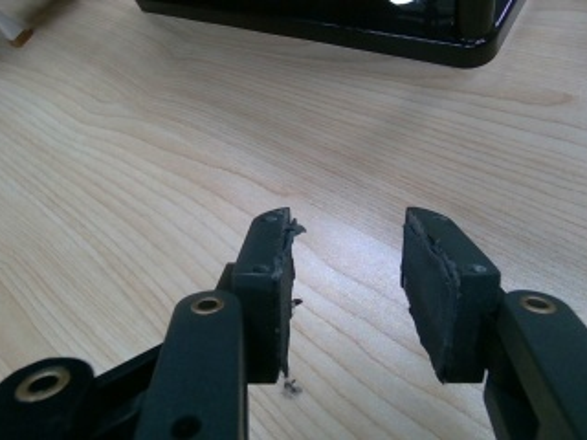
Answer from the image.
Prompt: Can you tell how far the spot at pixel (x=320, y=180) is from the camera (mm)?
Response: About 184 millimeters

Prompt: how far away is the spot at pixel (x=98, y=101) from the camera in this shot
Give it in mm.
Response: About 276 millimeters

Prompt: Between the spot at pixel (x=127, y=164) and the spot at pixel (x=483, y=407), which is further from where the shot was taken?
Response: The spot at pixel (x=127, y=164)

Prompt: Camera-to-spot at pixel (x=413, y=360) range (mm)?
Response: About 136 millimeters

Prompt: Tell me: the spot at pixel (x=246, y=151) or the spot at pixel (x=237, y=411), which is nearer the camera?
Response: The spot at pixel (x=237, y=411)

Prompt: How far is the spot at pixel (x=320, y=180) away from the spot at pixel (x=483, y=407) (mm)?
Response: About 110 millimeters

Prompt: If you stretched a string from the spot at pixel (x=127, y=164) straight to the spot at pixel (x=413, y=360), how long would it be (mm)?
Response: About 187 millimeters

